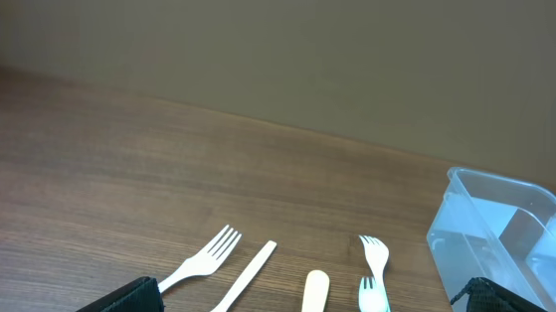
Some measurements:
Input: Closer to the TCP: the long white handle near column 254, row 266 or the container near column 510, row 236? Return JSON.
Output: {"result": "long white handle"}
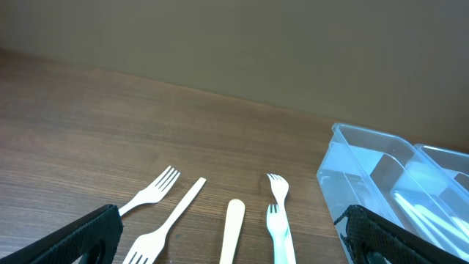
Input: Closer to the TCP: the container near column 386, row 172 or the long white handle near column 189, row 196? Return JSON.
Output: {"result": "long white handle"}
